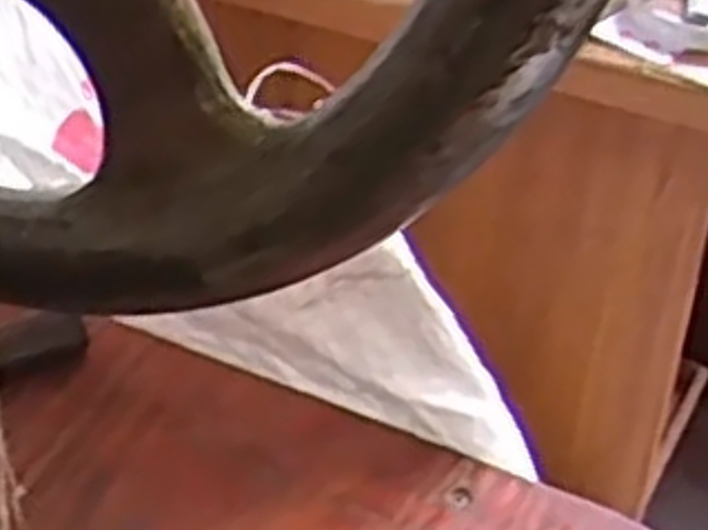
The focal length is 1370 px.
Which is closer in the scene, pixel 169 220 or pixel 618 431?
pixel 169 220

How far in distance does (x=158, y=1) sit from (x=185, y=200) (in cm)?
5.4

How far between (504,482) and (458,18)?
10.61 inches

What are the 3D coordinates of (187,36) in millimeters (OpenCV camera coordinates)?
(-41, -56, 336)

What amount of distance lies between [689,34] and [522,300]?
257 millimetres

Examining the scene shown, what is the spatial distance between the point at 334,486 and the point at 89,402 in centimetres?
11.5

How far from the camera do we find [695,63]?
2.641 feet

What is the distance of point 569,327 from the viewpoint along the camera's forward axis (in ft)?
3.25

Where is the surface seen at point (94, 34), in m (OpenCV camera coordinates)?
(-0.066, -0.059, 0.349)

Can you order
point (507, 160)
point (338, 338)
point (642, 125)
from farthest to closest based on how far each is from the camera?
1. point (507, 160)
2. point (642, 125)
3. point (338, 338)

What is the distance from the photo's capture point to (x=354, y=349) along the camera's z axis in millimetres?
481

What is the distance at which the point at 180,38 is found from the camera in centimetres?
33.6

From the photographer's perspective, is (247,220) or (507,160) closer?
(247,220)

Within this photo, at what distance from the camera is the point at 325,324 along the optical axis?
1.555ft

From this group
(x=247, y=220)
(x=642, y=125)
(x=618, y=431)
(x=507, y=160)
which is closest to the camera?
(x=247, y=220)

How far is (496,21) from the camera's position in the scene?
28.0cm

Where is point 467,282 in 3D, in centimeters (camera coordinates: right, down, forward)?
(8.3, 1.3, 100.9)

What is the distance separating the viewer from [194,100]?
0.34 m

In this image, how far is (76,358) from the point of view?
561 mm

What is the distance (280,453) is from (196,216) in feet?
0.60

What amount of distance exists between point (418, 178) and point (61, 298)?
0.442ft

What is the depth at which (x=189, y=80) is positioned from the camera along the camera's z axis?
13.45 inches

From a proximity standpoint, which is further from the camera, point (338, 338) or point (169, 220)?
point (338, 338)
